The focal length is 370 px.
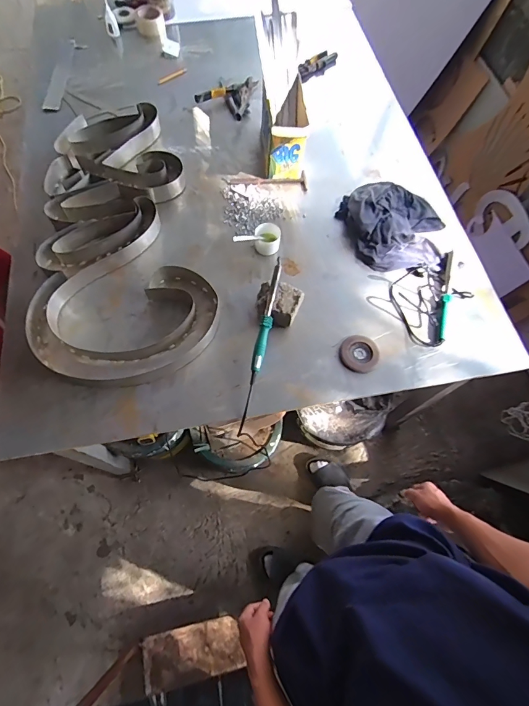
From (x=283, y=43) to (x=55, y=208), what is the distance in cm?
77.7

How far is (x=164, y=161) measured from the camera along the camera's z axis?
3.503 ft

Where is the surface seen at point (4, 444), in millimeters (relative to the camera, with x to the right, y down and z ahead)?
(-529, 187, 763)

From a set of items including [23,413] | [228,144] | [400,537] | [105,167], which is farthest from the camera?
[228,144]

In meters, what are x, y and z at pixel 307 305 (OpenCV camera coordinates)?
(0.106, -0.116, 0.923)

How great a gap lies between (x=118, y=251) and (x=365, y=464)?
1.223 meters

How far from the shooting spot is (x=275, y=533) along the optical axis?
142.7cm

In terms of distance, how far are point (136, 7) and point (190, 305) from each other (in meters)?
1.379

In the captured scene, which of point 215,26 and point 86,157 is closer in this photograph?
point 86,157

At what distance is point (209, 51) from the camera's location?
1.433 metres

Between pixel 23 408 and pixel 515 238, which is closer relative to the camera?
pixel 23 408

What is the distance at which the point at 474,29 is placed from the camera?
5.680 feet

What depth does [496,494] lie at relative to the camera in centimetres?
140.5

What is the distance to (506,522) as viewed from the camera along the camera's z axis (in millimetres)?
1352

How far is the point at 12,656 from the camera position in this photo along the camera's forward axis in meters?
1.247

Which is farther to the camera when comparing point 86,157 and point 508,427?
point 508,427

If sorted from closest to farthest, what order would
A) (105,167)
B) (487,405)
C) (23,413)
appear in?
(23,413)
(105,167)
(487,405)

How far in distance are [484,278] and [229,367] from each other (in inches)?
27.26

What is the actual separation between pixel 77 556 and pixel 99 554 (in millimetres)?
79

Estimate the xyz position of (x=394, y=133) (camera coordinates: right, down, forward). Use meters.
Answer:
(0.417, -0.702, 1.201)

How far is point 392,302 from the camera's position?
953 millimetres

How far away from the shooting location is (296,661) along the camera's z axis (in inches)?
19.27

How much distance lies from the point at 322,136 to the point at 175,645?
169.7cm
